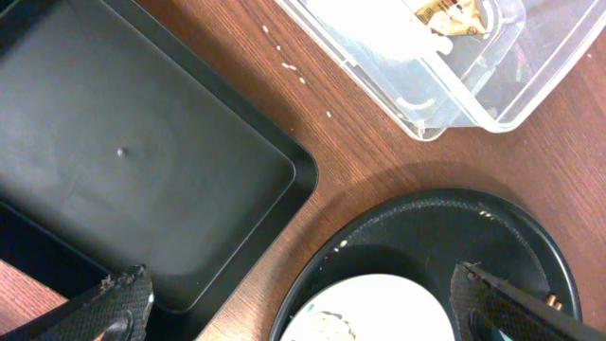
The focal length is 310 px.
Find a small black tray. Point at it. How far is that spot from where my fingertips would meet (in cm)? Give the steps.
Where the fingertips would meet: at (301, 279), depth ≈ 9.5 cm
Small black tray: at (156, 178), depth ≈ 25.3 cm
Forward = object depth - fingertip depth = 25.3 - 9.5 = 15.8 cm
Right of the fingertips ≈ -12.1 cm
Down from the fingertips ≈ -2.8 cm
Total distance = √(forward² + right² + down²) = √(15.8² + (-12.1)² + (-2.8)²) = 20.1 cm
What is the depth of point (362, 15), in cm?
25.8
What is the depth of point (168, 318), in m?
0.256
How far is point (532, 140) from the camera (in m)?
0.348
